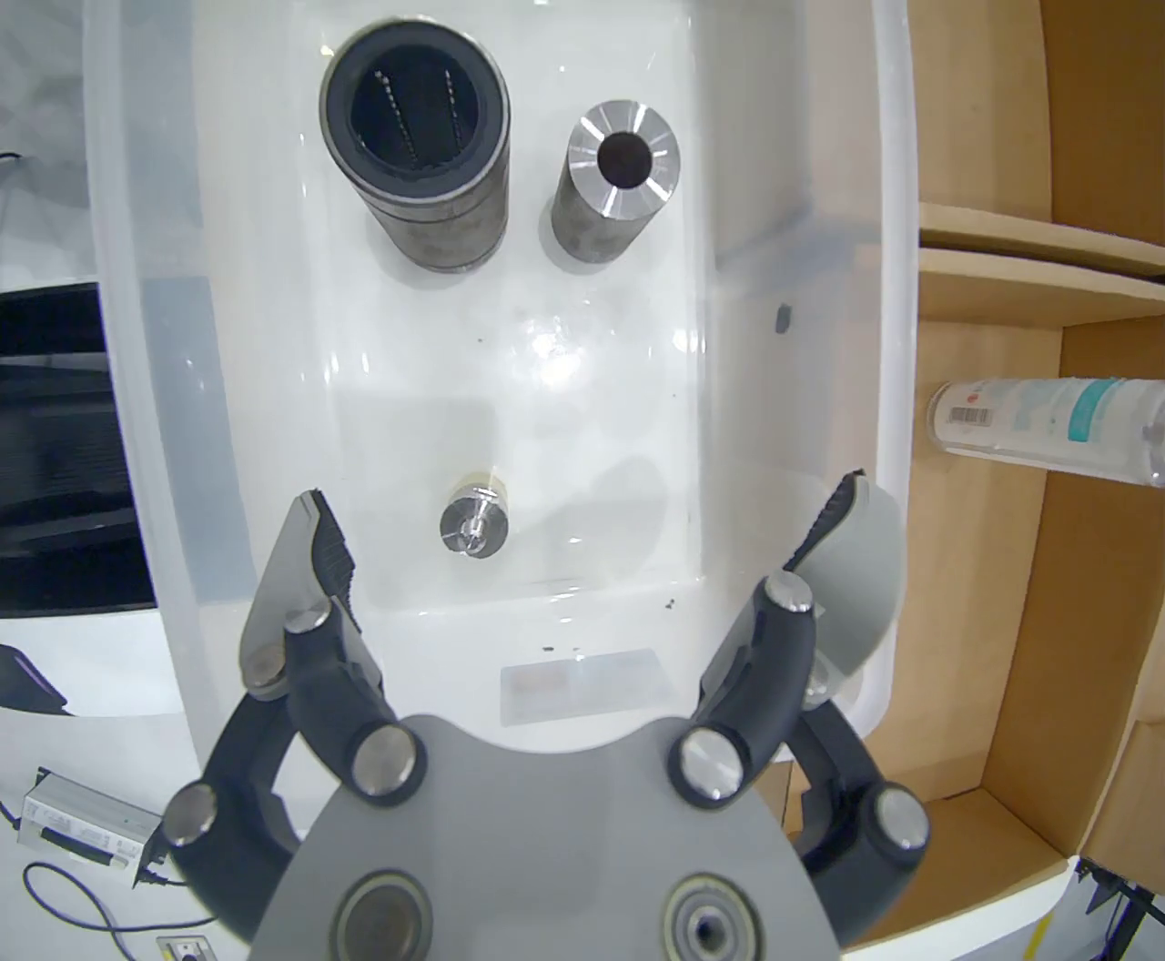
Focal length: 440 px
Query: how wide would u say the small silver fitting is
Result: about 2.3 cm
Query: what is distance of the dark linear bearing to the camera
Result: about 15.3 cm
